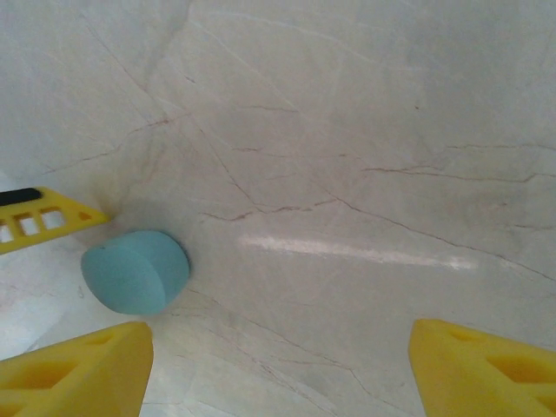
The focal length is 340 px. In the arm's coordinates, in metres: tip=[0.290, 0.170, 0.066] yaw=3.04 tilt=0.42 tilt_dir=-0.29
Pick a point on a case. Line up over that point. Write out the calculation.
Case: at (135, 272)
Going straight down, the gripper lands at: (333, 248)
Gap right in the image ~ -0.090 m
Gap up in the image ~ -0.021 m
Image right, in the arm's axes = (cos(yaw), sin(yaw)) = (cos(3.04), sin(3.04)) = (-0.995, 0.101)
Image up, in the arm's axes = (-sin(yaw), cos(yaw)) = (-0.101, -0.995)
Move = gap right * image right + gap up * image up = -0.090 * (-0.995, 0.101) + (-0.021) * (-0.101, -0.995) = (0.092, 0.012) m
Goal = tip + move = (0.290, 0.170) + (0.092, 0.012) = (0.382, 0.182) m
Length of the move = sqrt(0.092**2 + 0.012**2) = 0.093 m
Lined up already (within 0.02 m)? 0.093 >= 0.02, so no
